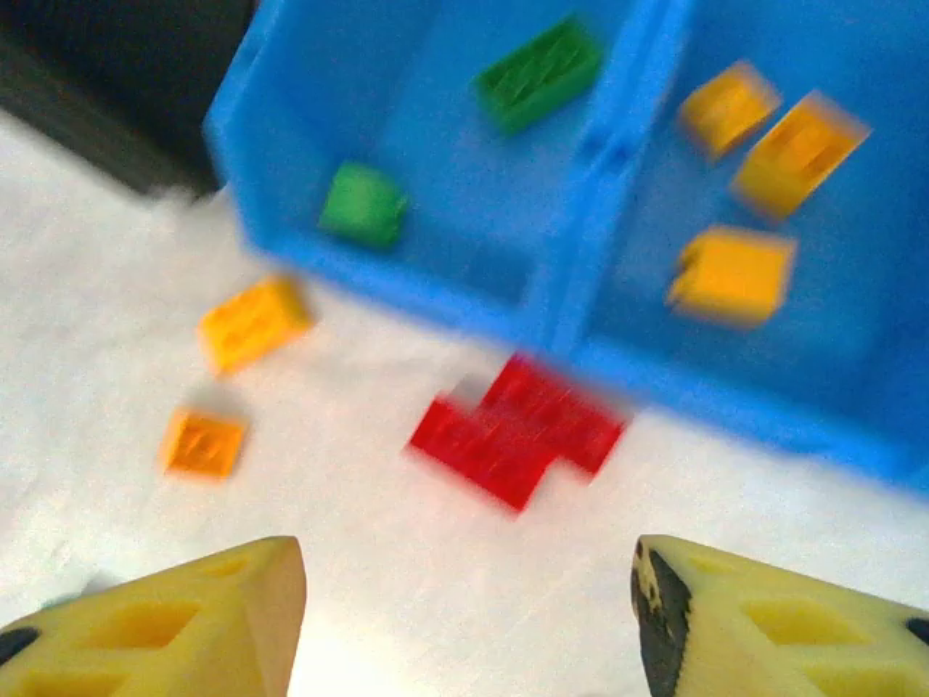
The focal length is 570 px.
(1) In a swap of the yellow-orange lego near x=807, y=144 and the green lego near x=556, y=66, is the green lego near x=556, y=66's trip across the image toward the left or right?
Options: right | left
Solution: right
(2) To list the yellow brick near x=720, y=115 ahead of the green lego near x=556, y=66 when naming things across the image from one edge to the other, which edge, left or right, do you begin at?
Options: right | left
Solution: right
